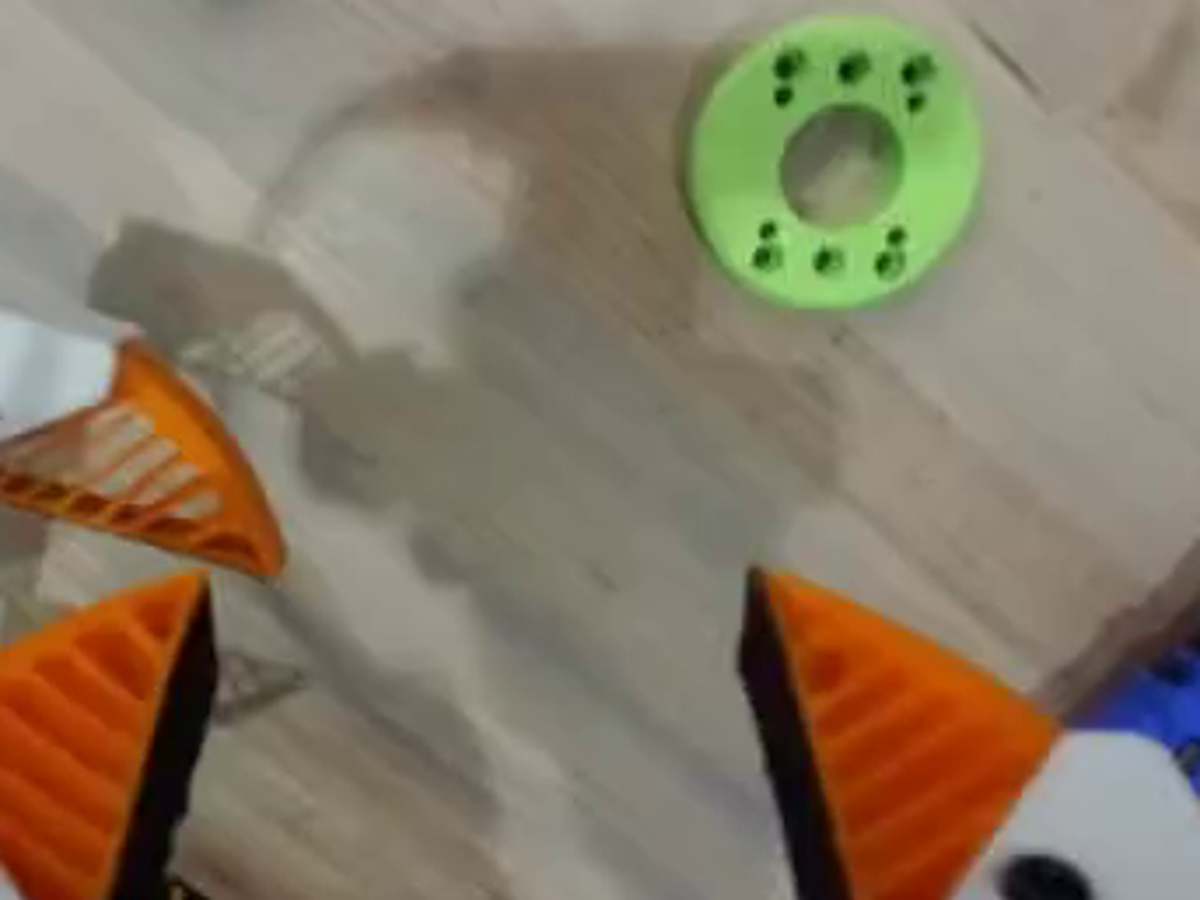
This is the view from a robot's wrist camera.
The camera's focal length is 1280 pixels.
### I'd like to know the width of the round green disc. (in cm)
about 8.9 cm

### Checking: how far is the round green disc from my camera right now in cm?
about 38.6 cm

